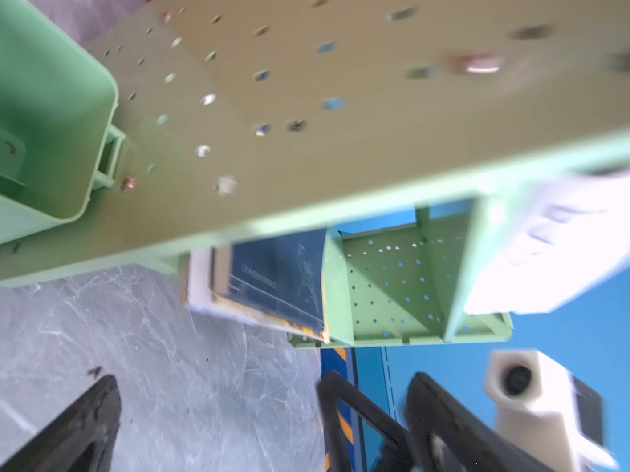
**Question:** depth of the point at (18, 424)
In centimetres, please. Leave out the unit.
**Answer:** 16.5

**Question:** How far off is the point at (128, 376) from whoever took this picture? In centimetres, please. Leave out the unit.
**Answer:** 24.1

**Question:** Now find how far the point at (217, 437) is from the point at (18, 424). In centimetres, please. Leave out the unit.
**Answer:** 21.9

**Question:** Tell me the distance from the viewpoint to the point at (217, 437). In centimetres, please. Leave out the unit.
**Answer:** 34.2

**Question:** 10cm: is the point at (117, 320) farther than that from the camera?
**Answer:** yes

